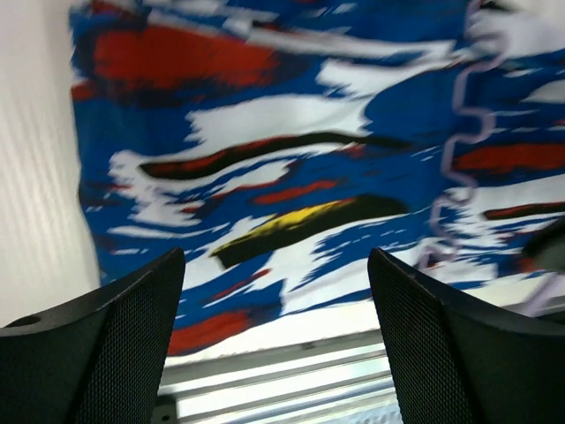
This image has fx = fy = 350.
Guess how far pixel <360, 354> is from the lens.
33.6 cm
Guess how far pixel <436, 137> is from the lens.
25.1 cm
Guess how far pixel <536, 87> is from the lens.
25.7 cm
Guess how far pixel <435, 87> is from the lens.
23.3 cm
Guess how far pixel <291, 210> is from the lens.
23.3 cm
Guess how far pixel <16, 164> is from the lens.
19.2 cm
